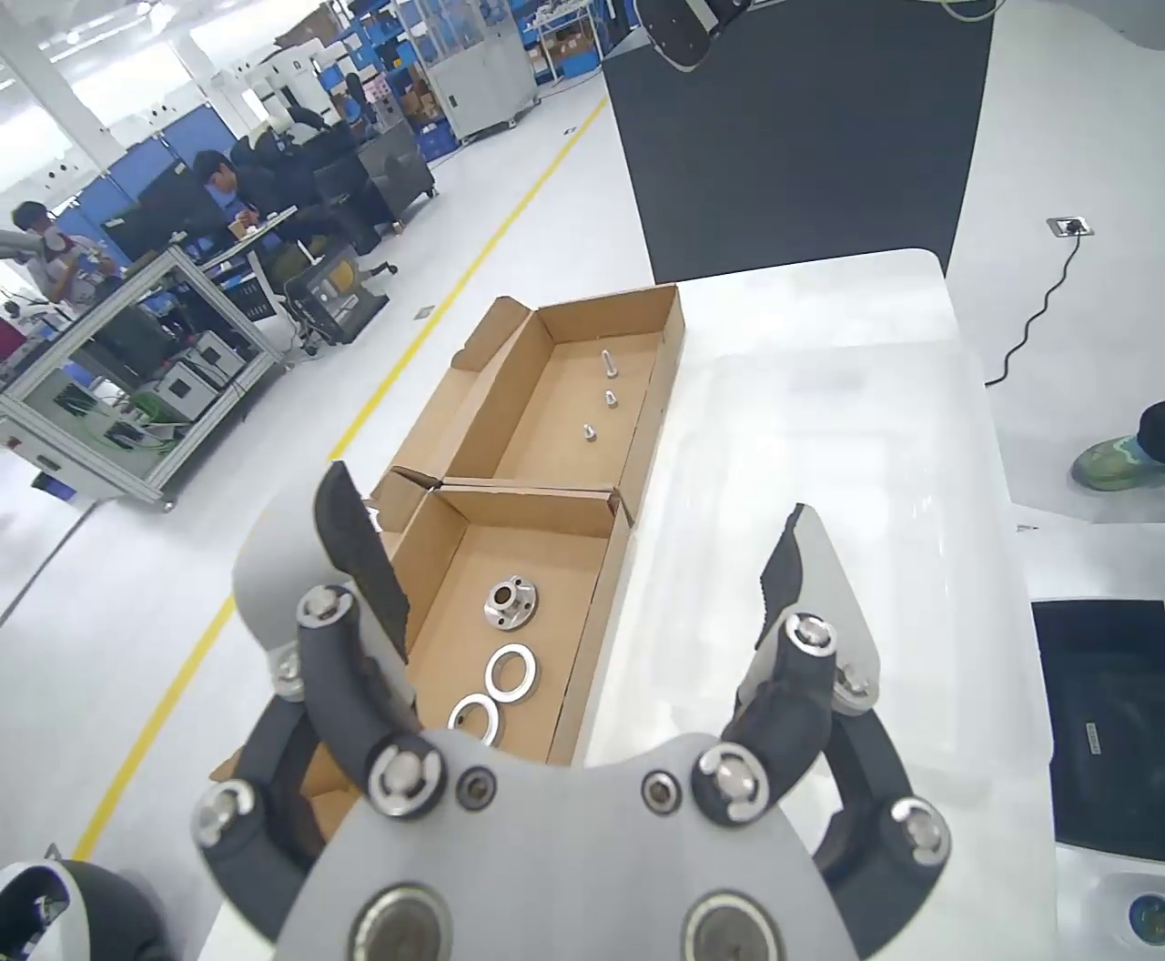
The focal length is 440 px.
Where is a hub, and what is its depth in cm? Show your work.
Position in the image: (512, 602)
Opposite edges: (498, 629), (523, 579)
Size in the image = √((523 − 498)² + (629 − 579)²) = 56 px
Actual size ≈ 5.3 cm
Distance from the camera = focal length × actual size / size in the image = 440 × 5.3 / 56 = 41.6 cm
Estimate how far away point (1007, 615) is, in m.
0.283
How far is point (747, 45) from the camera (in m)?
0.796
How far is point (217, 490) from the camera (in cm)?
226.0
